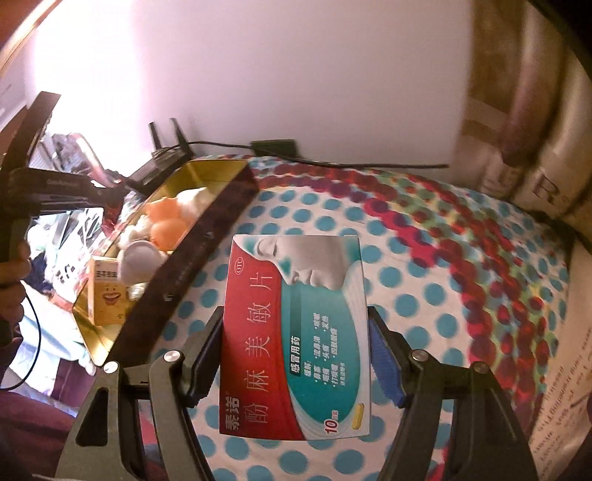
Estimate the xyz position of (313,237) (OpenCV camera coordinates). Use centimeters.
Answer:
(1.0, -0.8, 12.6)

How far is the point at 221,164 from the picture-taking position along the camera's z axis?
336 millimetres

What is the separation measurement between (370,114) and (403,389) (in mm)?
330

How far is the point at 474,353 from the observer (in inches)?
5.64

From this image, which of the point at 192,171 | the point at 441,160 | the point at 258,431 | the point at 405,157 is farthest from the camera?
the point at 192,171

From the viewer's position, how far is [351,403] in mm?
83

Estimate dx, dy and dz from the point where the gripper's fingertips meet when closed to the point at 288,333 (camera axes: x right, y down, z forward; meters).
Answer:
(-0.004, 0.001, -0.030)

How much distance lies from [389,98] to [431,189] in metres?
0.141

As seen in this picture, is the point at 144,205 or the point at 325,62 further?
the point at 144,205

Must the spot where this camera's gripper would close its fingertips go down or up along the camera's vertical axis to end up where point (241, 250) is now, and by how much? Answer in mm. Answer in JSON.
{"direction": "up", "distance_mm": 37}

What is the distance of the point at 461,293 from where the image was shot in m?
0.180

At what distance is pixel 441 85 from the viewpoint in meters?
0.184

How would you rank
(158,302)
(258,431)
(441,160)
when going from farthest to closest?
(441,160) > (158,302) > (258,431)

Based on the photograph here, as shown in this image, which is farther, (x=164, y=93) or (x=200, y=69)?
(x=164, y=93)

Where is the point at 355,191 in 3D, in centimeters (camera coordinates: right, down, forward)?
(8.2, -8.3, 30.0)

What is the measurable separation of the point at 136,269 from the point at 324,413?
0.218m

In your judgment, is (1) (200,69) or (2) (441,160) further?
(1) (200,69)

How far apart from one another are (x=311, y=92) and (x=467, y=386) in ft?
1.218

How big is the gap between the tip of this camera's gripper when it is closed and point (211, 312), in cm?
14.0

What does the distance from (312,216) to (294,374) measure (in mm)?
220

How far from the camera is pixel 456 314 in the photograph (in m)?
0.171

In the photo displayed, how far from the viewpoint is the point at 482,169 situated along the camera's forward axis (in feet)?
0.731

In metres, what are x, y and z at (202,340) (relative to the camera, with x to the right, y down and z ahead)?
(-0.039, 0.037, 0.084)

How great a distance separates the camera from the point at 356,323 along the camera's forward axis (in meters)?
0.102

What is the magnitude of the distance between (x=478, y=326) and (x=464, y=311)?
23mm

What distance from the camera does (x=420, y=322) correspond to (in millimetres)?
178

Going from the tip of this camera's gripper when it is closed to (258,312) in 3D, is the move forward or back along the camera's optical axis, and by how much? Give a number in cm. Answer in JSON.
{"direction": "back", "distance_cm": 2.5}
